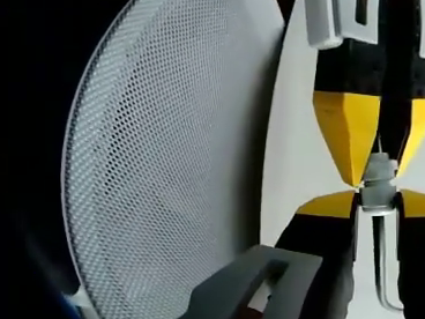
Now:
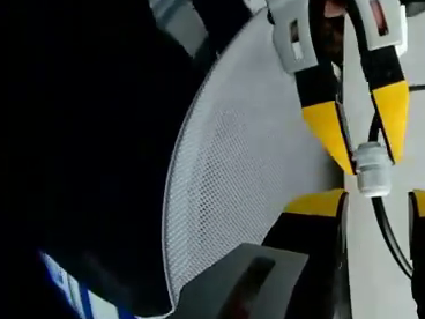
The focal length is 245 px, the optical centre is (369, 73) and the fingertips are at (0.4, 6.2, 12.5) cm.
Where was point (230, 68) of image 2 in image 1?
out of view
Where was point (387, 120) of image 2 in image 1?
[412, 136]
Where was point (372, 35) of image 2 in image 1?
out of view
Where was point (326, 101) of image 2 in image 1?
[373, 94]
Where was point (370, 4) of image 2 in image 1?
out of view
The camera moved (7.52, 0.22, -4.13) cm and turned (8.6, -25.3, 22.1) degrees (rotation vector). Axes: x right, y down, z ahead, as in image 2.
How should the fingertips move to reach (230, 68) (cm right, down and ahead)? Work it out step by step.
Same point in image 1: out of view, so can't triangulate
Depth by eye ≈ 25.6 cm
Right of the camera ≈ -16.4 cm
Down from the camera ≈ -0.6 cm
Offset = (right, down, depth) - fingertips = (-16.4, -0.6, 25.6) - (0.4, 6.2, 12.5) = (-16.8, -6.8, 13.1) cm
Would the fingertips close on that exact spot? no
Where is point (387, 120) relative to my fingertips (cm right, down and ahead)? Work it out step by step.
Same point in image 1: (412, 136)
Lens distortion: small
With the camera's turn undone = (412, 136) rotated by (-8.6, 25.3, -22.1) degrees = (584, 145)
Disparity in x = 584 - 387 = 197 px
Pixels from centre = 584 - 369 = 215 px
Depth = (focal length × move right - pixels from centre × move ahead) / disparity = (245 × 7.52 - 215 × (-4.13)) / 197 = (1842.4 - (-887.95)) / 197 = 2730.35 / 197 = 13.9 cm
Right of the camera = (x - centre x) × depth / focal length = (387 - 369) × 13.9 / 245 = 1.0 cm
Down from the camera = (y - centre y) × depth / focal length = (120 - 73) × 13.9 / 245 = 2.7 cm
Offset = (right, down, depth) - fingertips = (1.0, 2.7, 13.9) - (0.4, 6.2, 12.5) = (0.6, -3.5, 1.4) cm
Would the fingertips close on that exact spot? no
